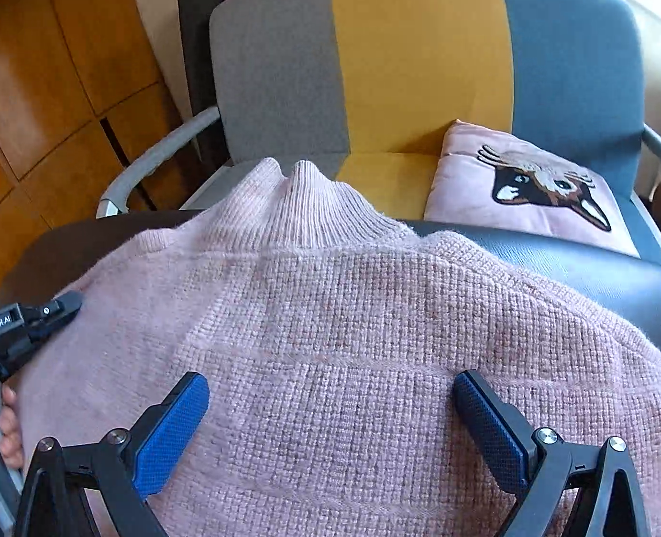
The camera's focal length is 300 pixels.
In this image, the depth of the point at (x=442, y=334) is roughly 10.6 cm.
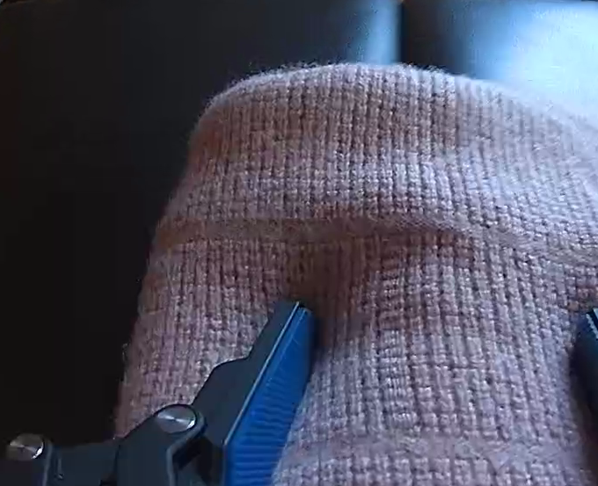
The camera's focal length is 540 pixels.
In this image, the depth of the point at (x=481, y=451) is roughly 8.8 cm.
